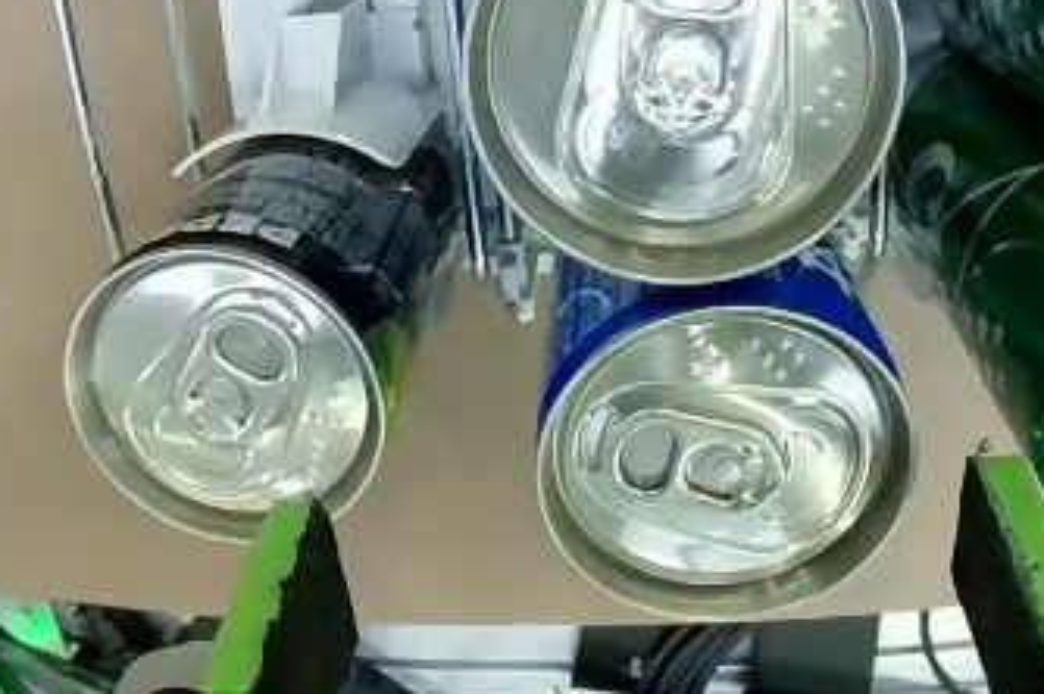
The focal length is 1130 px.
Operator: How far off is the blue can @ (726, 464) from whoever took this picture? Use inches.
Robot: 5.8 inches
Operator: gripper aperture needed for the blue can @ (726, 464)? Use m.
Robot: 0.049 metres
